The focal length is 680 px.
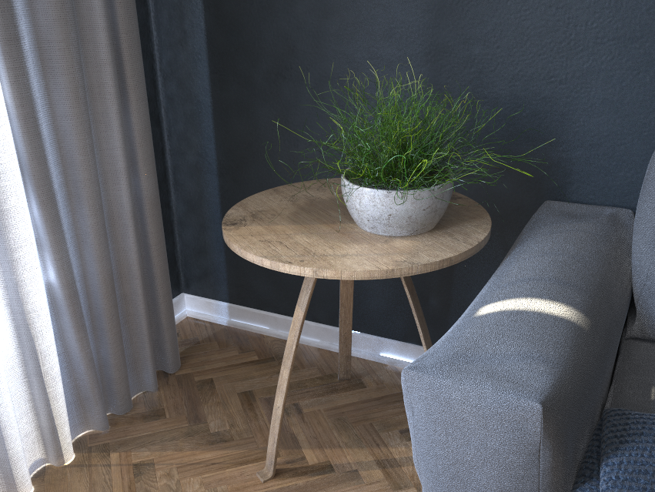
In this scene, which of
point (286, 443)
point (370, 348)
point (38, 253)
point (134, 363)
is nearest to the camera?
point (38, 253)

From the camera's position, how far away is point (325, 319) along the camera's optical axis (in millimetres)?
2151

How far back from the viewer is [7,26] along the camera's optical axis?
1347 mm

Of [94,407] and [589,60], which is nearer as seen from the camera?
[589,60]

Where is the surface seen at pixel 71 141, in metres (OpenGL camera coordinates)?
(-0.59, 0.24, -1.56)

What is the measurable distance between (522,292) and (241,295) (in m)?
1.25

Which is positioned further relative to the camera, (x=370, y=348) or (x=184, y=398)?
(x=370, y=348)

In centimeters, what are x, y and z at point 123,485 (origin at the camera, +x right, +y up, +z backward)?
(-49, -57, -160)

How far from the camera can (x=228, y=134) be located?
6.77 ft

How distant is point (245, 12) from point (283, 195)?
0.58 m

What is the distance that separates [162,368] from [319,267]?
0.98m

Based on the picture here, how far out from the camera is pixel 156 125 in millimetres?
2132

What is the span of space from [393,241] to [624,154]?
0.62m

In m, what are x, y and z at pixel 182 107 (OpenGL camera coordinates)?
(-0.45, 0.43, -2.10)

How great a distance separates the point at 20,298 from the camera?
4.88ft

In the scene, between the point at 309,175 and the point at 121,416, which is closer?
the point at 121,416

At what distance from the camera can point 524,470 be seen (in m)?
0.96

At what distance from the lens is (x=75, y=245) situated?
1.66 meters

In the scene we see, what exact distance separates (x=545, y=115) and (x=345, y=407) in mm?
921

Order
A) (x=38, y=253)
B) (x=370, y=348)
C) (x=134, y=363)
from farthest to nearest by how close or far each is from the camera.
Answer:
(x=370, y=348) → (x=134, y=363) → (x=38, y=253)

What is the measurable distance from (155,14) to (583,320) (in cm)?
152

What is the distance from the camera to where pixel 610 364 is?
1.26 meters

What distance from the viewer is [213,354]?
2.15 m
